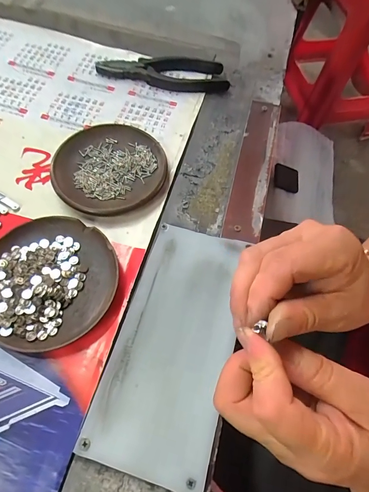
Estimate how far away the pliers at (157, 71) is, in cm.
39.6
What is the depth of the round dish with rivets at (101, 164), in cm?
32.6
